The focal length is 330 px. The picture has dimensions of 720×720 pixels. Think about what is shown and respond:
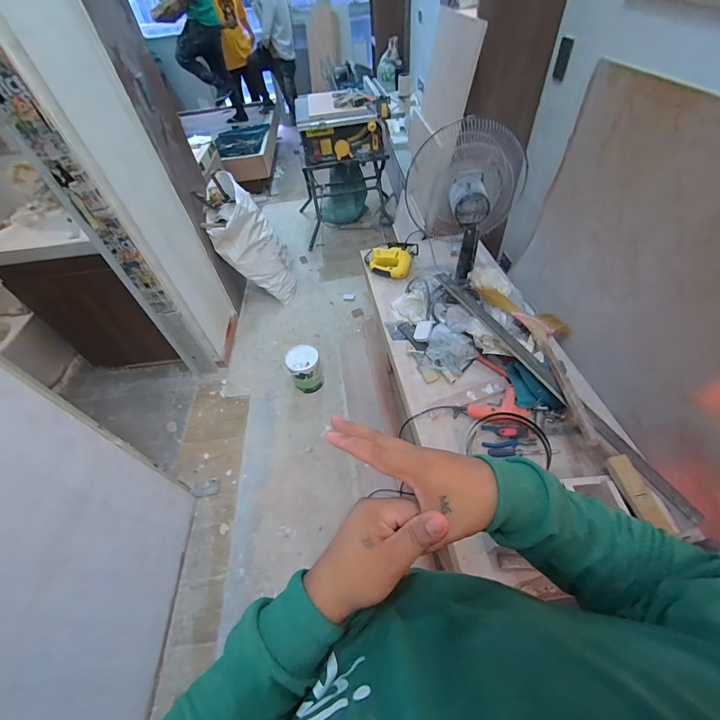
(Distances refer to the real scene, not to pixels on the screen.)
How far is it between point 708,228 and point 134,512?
1796 millimetres

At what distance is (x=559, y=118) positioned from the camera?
1280 mm

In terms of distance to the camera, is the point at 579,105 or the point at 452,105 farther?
the point at 452,105

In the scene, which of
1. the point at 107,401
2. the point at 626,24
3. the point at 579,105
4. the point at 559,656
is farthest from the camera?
the point at 107,401

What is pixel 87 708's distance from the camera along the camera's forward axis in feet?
2.688

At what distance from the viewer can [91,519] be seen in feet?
2.991

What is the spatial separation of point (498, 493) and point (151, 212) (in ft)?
5.305

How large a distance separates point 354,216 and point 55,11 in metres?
1.899

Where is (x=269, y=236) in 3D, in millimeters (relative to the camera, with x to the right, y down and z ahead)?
(-543, -743, 2006)

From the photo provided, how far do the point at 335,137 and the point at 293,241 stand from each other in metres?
0.757

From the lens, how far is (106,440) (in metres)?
1.019

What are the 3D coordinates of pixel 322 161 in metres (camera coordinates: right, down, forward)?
(-0.253, -1.326, 2.234)

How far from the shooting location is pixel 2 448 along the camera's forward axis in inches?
29.23

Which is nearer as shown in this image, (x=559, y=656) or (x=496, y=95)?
(x=559, y=656)

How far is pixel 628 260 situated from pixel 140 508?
176.2 centimetres

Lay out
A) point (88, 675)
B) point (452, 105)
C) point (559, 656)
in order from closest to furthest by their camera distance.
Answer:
point (559, 656)
point (88, 675)
point (452, 105)

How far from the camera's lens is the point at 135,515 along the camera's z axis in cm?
106.8

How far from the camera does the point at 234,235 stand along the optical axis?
1879mm

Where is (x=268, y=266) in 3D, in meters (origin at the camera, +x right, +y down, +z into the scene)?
(-0.564, -0.576, 2.050)

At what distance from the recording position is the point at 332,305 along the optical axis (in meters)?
2.130

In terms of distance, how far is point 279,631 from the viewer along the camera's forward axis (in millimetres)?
271

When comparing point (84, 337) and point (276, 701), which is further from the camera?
point (84, 337)

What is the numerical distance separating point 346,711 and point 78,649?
3.435ft
